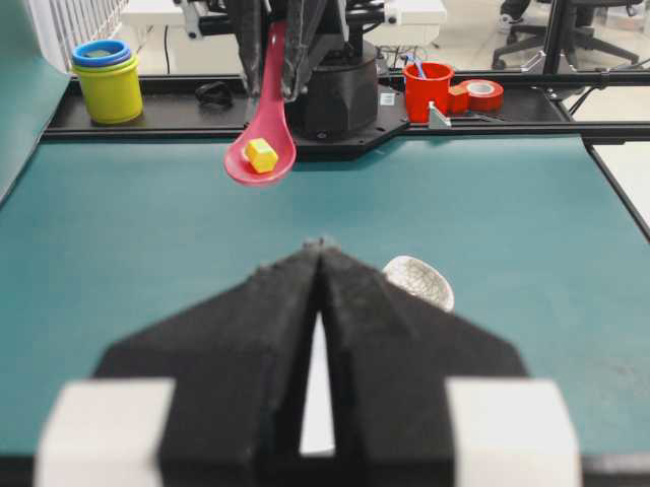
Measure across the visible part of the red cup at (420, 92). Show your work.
True span ≈ 5.5 cm
Edges: (405, 92), (448, 92)
Span in pixels = 448 − 405 = 43 px
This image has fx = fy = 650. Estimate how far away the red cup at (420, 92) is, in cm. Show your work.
Distance from the camera = focal length × true span ÷ span in pixels = 650 × 5.5 ÷ 43 = 83.1 cm
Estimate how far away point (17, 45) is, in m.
0.801
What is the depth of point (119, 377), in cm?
6.3
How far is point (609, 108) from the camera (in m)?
0.909
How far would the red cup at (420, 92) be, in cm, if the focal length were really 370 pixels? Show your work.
Distance from the camera = focal length × true span ÷ span in pixels = 370 × 5.5 ÷ 43 = 47.3 cm
